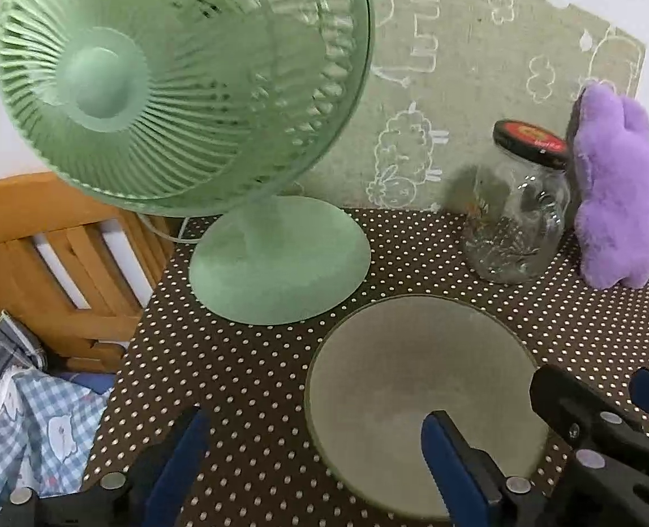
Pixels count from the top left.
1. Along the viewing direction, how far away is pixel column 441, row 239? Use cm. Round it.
35cm
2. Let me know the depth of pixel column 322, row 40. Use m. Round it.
0.12m
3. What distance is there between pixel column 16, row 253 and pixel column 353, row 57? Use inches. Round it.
24in
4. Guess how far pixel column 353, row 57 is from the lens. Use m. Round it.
0.13m
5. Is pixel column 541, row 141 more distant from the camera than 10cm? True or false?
true
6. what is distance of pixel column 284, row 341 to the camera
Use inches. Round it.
10in
